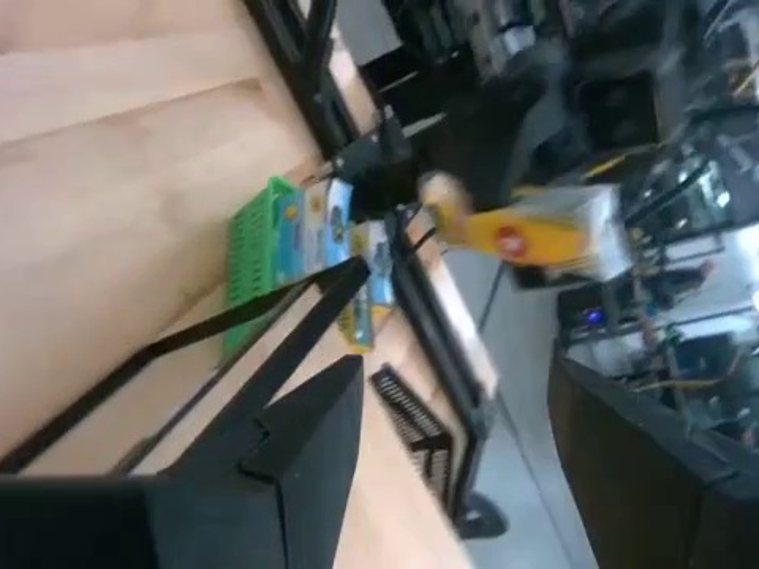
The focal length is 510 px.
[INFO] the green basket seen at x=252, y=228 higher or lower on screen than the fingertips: higher
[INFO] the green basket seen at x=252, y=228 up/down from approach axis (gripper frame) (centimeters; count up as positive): -4.1
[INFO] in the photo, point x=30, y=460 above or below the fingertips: below
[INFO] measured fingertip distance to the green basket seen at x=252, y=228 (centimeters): 32.6
